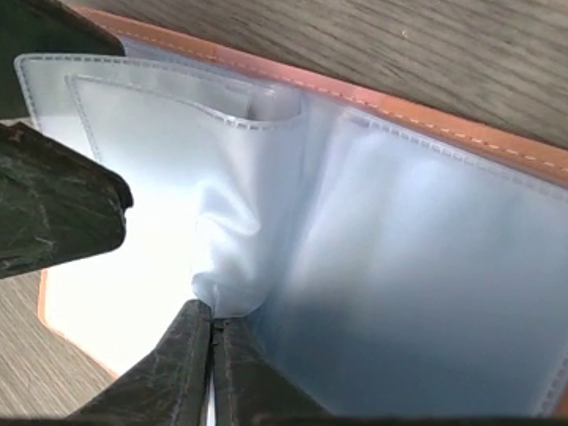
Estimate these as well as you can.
What depth does the camera see the point at (73,371) at?
About 205 mm from the camera.
the depth at the point at (292,259)?
Approximately 134 mm.
Work out how far the point at (332,139) is from the camera's viewpoint.
About 124 mm from the camera.
How much distance lies between the point at (73,371) and the point at (332,139), point to point?
Approximately 135 mm.
The point at (311,265) is how far from the point at (93,97)?
Somewhere around 60 mm.
What's the distance from my viewpoint to the point at (431,172)?
Estimated at 113 mm.
